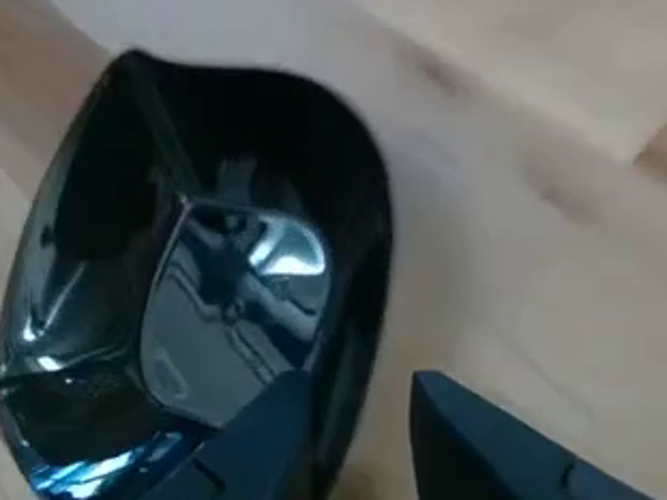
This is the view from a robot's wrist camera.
Prompt: Locate the glossy black mini plate and estimate the distance from the camera (millimeters). (Use 'null' if it's out of view.)
Response: [185, 299], 138 millimetres

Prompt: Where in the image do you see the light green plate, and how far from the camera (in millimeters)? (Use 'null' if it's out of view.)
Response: null

